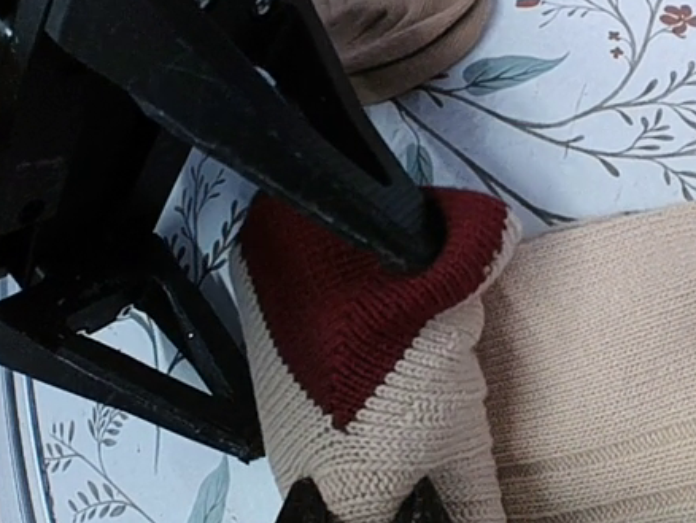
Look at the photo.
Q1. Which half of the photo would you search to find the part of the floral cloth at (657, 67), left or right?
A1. right

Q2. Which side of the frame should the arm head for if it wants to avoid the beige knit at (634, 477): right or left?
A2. left

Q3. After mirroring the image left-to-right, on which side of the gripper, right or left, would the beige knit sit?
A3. left

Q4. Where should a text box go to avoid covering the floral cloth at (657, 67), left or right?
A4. left

